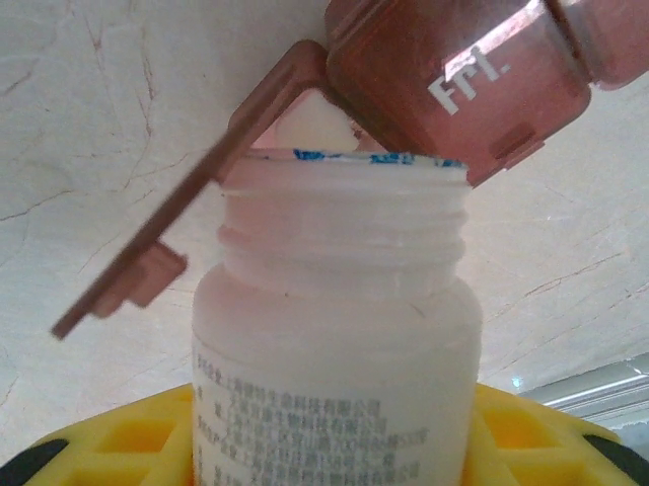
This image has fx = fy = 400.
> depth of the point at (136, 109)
0.083 meters
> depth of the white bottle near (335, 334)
0.049 meters
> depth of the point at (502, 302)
0.146 meters
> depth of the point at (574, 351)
0.181 meters
